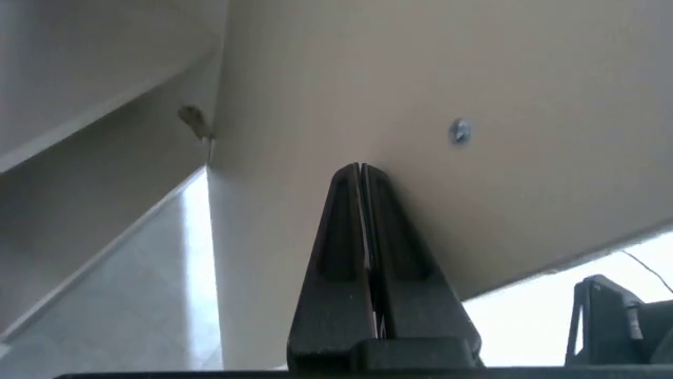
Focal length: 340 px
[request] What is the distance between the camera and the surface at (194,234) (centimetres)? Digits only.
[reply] 73.2
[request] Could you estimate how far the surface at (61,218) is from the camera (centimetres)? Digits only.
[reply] 48.3
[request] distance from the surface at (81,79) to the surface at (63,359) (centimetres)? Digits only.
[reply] 47.6
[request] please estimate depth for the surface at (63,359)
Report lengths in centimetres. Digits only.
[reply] 54.5
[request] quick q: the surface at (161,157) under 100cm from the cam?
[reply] Yes.
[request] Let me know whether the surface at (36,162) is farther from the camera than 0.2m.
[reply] Yes.
